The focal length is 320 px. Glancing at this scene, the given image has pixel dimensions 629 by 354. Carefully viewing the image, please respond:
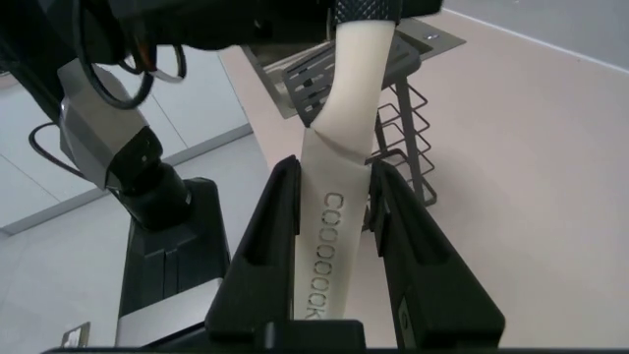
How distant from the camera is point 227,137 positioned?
1827 mm

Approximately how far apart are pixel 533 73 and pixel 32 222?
2355 mm

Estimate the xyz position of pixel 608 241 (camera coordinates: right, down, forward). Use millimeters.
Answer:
(296, 65, 320)

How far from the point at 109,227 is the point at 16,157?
531 millimetres

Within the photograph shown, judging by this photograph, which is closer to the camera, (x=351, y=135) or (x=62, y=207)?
(x=351, y=135)

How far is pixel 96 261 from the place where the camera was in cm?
155.7

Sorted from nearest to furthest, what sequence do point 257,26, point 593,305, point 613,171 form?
point 257,26, point 593,305, point 613,171

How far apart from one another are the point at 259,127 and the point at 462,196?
0.413 meters

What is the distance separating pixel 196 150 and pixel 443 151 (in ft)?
5.236

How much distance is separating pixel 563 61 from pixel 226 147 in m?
1.617

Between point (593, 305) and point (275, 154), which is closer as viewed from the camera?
point (593, 305)

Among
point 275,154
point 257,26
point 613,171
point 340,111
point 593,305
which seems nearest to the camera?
point 340,111

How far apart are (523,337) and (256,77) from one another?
29.49 inches

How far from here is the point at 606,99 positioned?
43.1cm

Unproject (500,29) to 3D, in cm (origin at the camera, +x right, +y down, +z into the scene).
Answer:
(36.0, -28.1, 61.3)

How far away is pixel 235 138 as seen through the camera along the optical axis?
184.9cm

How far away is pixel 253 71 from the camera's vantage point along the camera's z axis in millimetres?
852

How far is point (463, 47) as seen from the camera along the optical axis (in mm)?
614

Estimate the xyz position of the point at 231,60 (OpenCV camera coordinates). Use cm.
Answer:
(-24.3, -34.4, 95.5)

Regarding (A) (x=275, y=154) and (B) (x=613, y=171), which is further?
(A) (x=275, y=154)

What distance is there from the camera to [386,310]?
0.344m

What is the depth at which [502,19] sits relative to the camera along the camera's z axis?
0.636 meters

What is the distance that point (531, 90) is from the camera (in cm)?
48.5
